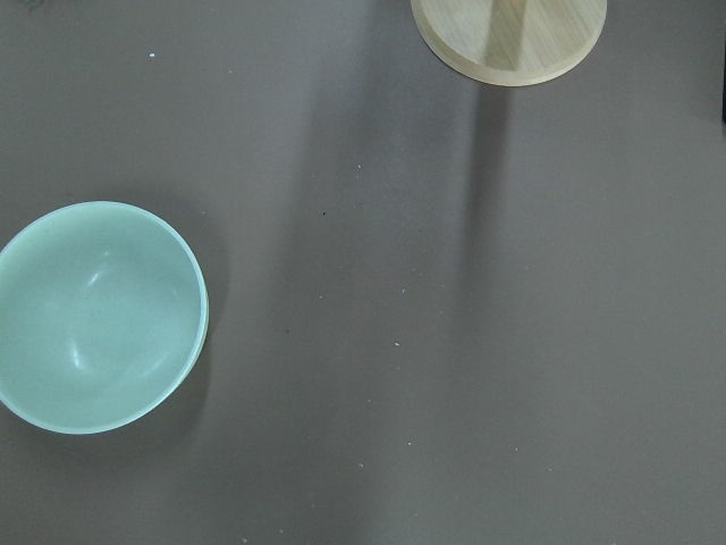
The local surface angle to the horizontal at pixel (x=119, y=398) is 59°.
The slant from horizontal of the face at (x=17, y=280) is 69°.
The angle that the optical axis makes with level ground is 78°.
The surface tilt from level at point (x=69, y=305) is 29°.
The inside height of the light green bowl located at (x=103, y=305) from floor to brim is 5 cm.
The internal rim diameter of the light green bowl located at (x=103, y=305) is 13 cm.
